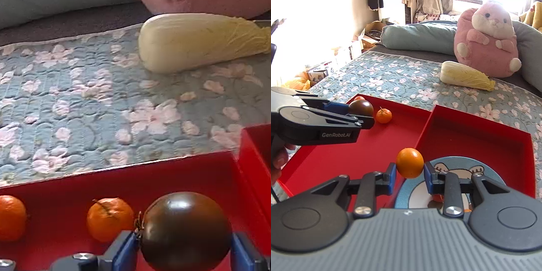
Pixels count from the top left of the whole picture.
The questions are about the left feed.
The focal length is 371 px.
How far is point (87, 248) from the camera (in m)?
0.30
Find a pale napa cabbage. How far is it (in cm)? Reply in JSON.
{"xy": [204, 41], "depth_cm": 49.5}
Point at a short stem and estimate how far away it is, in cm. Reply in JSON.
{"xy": [102, 205], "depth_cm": 29.2}
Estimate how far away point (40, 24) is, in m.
0.68
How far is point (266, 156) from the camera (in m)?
0.34
